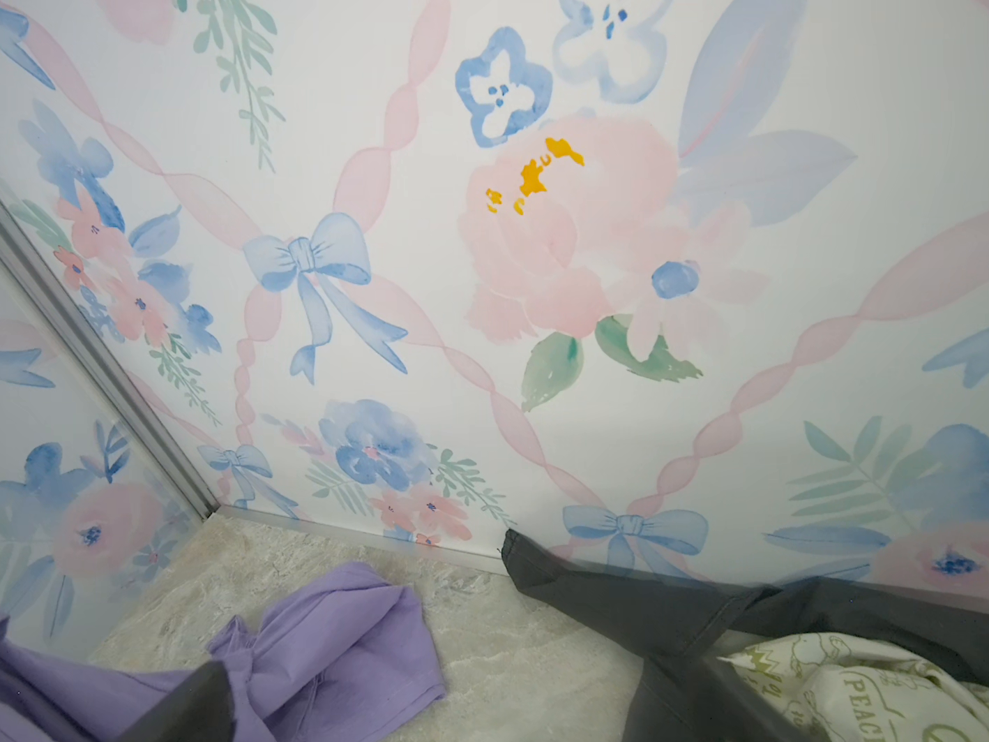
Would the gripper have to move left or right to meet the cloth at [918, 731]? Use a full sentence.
In the photo, the cloth at [918, 731] is found to the right of the gripper.

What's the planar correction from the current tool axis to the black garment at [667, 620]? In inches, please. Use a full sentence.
The alignment correction needed for the black garment at [667, 620] in the gripper frame is 7.9 inches to the right and 10.9 inches down.

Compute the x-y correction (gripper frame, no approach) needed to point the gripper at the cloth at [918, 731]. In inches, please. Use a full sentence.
Aligning the claw with the cloth at [918, 731] in the gripper frame takes 11.7 inches to the right and 8.6 inches down.

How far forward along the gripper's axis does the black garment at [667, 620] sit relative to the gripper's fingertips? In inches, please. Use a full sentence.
To be level with the black garment, the gripper must still advance 10.0 inches.

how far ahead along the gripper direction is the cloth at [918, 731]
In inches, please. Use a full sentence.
In the gripper's forward direction, the gap from the tips to the cloth at [918, 731] measures 4.8 inches.

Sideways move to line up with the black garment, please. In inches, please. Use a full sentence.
For the fingers to line up with the black garment, the hand should shift 7.9 inches to the right.

